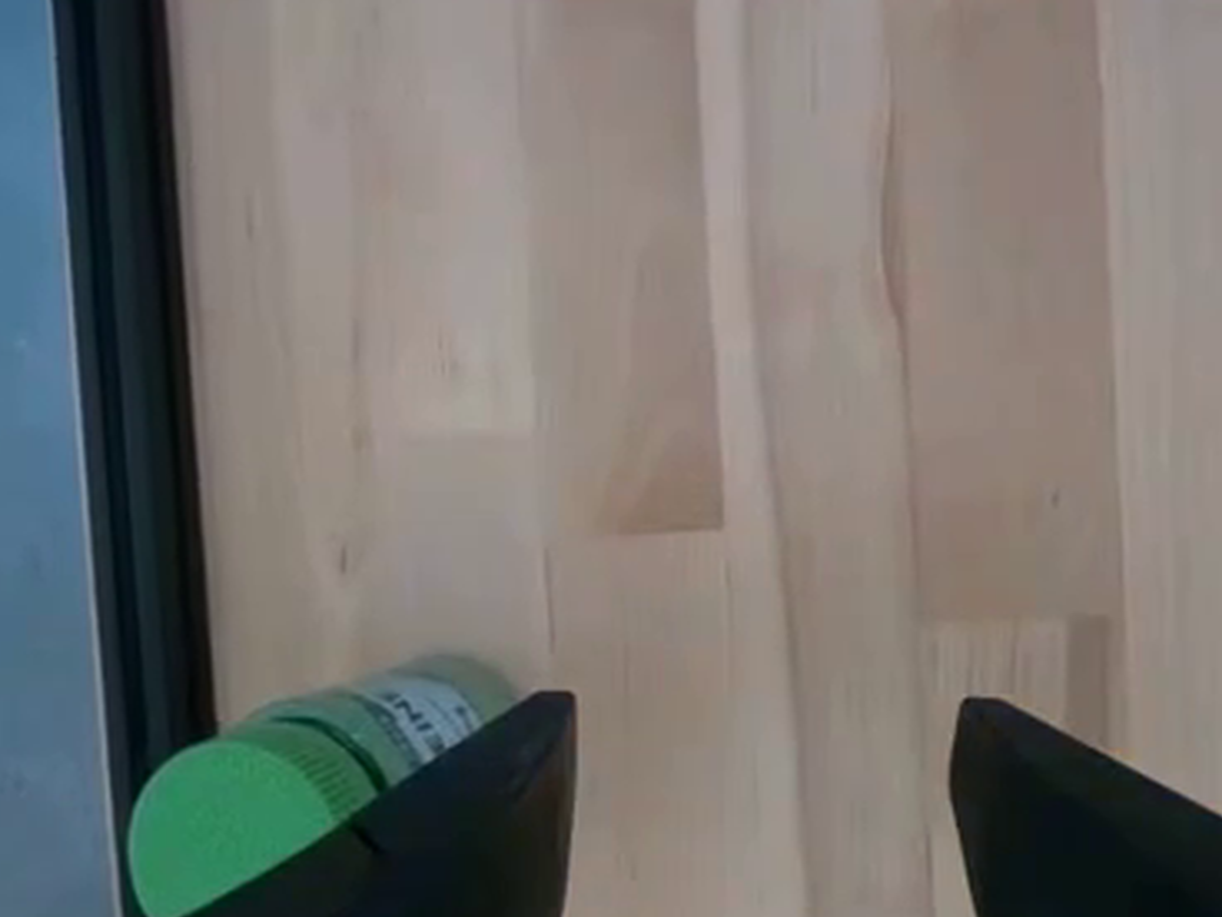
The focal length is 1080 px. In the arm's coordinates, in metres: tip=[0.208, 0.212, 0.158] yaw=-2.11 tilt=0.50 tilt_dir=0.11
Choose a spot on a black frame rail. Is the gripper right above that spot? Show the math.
Black frame rail: at (134, 347)
Spot straight below the gripper: (925, 664)
Offset right in the image: about -0.210 m
Offset up in the image: about 0.086 m
Image right, in the arm's axes = (cos(yaw), sin(yaw)) = (cos(-2.11), sin(-2.11)) = (-0.513, -0.858)
Image up, in the arm's axes = (-sin(yaw), cos(yaw)) = (0.858, -0.513)
Move = offset right * image right + offset up * image up = -0.210 * (-0.513, -0.858) + 0.086 * (0.858, -0.513) = (0.182, 0.136) m
Goal = tip + move = (0.208, 0.212) + (0.182, 0.136) = (0.390, 0.348) m
Length of the move = sqrt(0.182^2 + 0.136^2) = 0.227 m
Lined up (within 0.02 m)? 0.227 >= 0.02, so no
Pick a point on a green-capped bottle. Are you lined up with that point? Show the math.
Green-capped bottle: at (283, 795)
Spot straight below the gripper: (925, 664)
Offset right in the image: about -0.105 m
Offset up in the image: about -0.020 m
Image right, in the arm's axes = (cos(yaw), sin(yaw)) = (cos(-2.11), sin(-2.11)) = (-0.513, -0.858)
Image up, in the arm's axes = (-sin(yaw), cos(yaw)) = (0.858, -0.513)
Move = offset right * image right + offset up * image up = -0.105 * (-0.513, -0.858) + (-0.020) * (0.858, -0.513) = (0.037, 0.100) m
Goal = tip + move = (0.208, 0.212) + (0.037, 0.100) = (0.245, 0.312) m
Length of the move = sqrt(0.037^2 + 0.100^2) = 0.107 m
Lined up (within 0.02 m)? 0.107 >= 0.02, so no
